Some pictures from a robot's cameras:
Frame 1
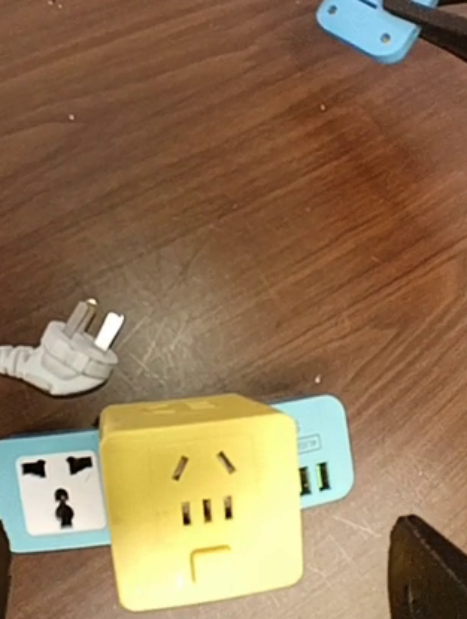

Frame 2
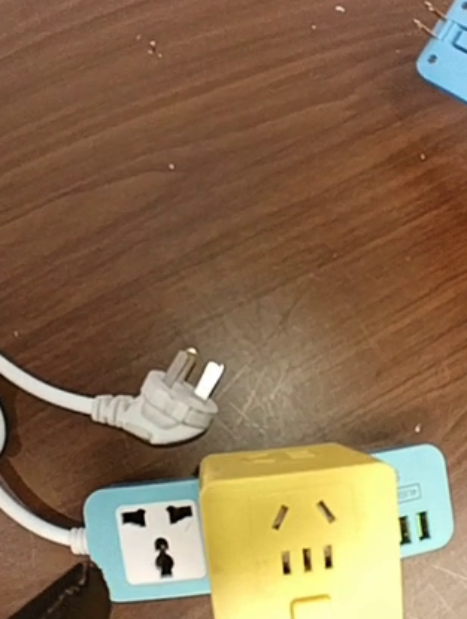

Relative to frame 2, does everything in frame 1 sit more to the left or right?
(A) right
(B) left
B
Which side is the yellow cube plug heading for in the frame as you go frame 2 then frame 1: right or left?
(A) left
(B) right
A
